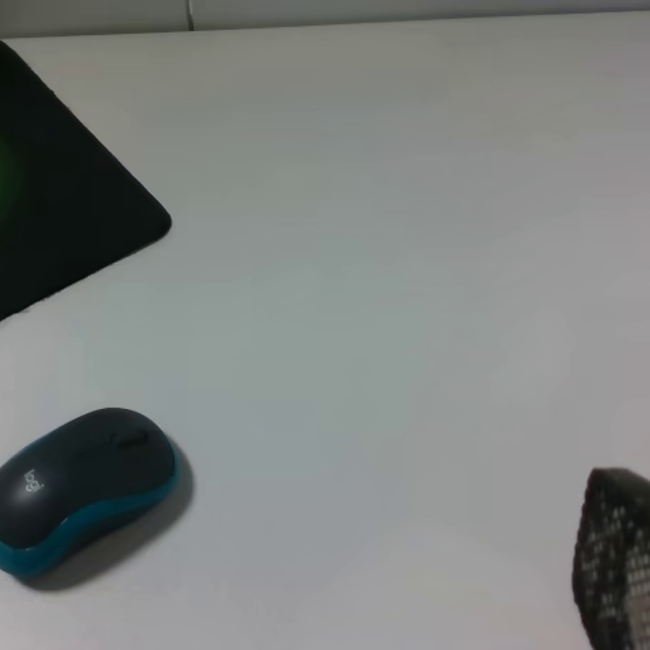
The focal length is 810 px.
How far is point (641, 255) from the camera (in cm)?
47.6
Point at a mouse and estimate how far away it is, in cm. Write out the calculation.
Pixel: (103, 467)
Opposite edges: (42, 436), (100, 535)
Span in the image = √((100 − 42)² + (535 − 436)²) = 115 px
Physical span ≈ 5.4 cm
Depth = focal length × physical span / span in the image = 810 × 5.4 / 115 = 38.0 cm
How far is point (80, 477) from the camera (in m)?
0.37
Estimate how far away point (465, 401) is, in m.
0.42
